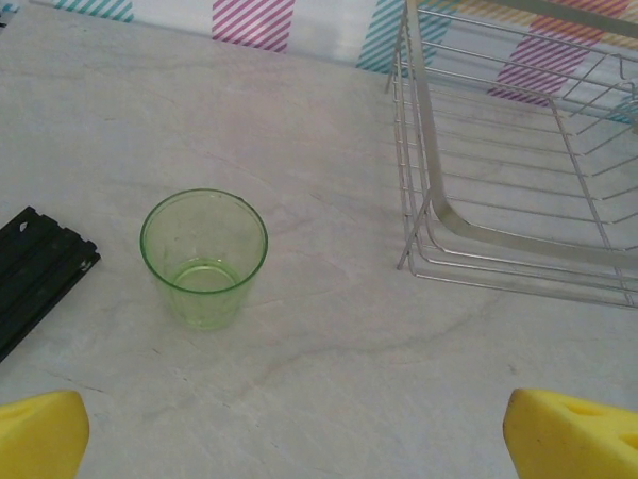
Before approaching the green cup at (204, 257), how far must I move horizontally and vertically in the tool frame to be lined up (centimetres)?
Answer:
In the gripper frame, pointing the fingers straight at the green cup at (204, 257) calls for a shift of 6.7 centimetres left and 7.0 centimetres down.
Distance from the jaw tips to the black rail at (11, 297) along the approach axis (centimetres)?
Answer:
Estimated 15.6 centimetres.
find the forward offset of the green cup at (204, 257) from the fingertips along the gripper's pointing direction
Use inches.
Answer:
Close to 8.6 inches.
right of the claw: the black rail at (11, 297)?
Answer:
No.
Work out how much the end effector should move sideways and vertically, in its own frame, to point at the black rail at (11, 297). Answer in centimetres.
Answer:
The alignment correction needed for the black rail at (11, 297) in the tool frame is 17.8 centimetres left and 6.7 centimetres down.
